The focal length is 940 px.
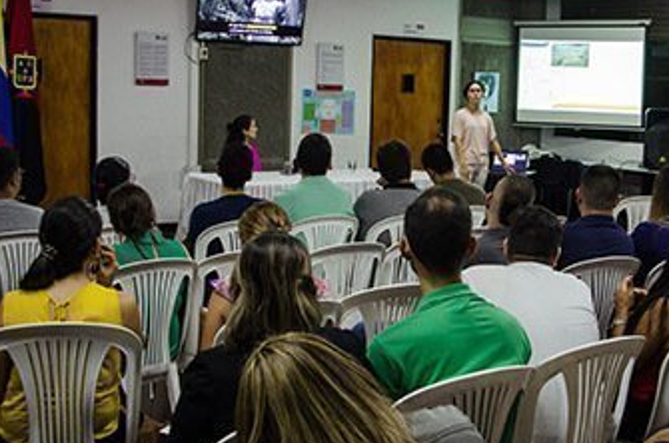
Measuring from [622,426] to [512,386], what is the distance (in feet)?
2.77

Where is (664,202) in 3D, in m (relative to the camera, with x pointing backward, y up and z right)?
(-4.67, 0.09, 1.68)

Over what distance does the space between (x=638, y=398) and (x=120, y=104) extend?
7406 millimetres

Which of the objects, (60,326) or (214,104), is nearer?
(60,326)

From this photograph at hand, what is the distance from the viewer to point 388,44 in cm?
1099

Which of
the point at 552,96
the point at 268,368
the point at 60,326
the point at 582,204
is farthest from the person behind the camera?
the point at 552,96

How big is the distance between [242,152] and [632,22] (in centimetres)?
748

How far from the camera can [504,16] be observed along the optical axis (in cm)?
1193

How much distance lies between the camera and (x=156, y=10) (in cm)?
947

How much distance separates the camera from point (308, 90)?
10445 millimetres

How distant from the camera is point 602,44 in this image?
11136 mm

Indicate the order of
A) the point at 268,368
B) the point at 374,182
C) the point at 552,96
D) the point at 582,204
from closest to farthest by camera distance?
the point at 268,368
the point at 582,204
the point at 374,182
the point at 552,96

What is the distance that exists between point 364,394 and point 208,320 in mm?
1786

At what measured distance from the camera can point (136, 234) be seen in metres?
3.94

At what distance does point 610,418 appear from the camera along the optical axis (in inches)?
111

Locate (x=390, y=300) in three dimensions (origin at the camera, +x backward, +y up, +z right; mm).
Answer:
(-3337, -279, 200)

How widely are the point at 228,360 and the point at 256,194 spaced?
5497 millimetres

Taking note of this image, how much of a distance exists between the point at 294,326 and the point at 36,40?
24.5 ft

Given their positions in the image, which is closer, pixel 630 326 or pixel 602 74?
pixel 630 326

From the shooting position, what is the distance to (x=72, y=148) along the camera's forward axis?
9357 millimetres

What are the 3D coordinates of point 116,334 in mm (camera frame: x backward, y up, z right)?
(-2778, -322, -621)

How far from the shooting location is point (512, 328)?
2441 millimetres
